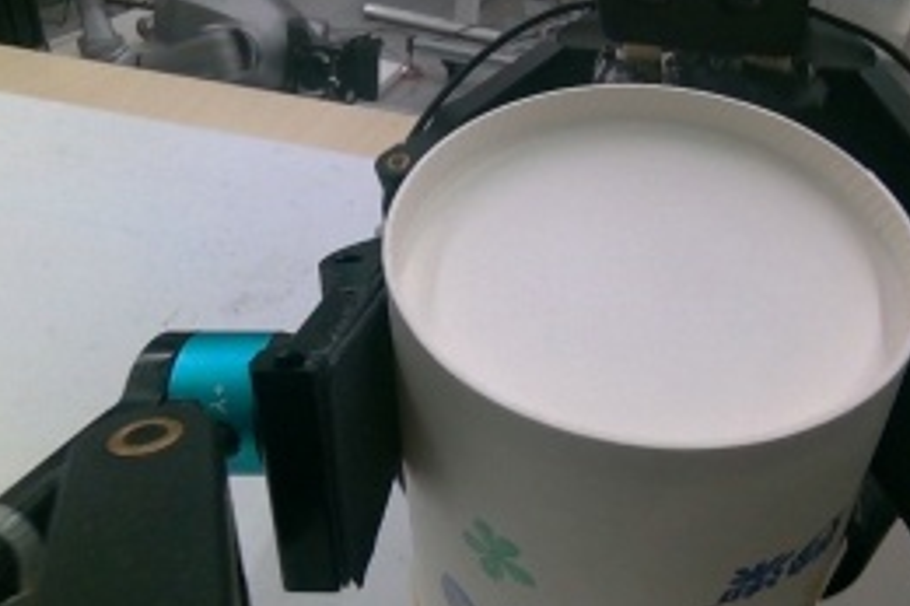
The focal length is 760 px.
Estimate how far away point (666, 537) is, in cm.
7.4
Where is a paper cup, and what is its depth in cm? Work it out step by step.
Position in the image: (656, 264)
Opposite edges: (404, 395), (890, 395)
Apparent span = 890 − 404 = 486 px
True span ≈ 5.0 cm
Depth = focal length × true span ÷ apparent span = 760 × 5.0 ÷ 486 = 7.8 cm
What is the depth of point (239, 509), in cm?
25.5
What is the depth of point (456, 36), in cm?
258.7
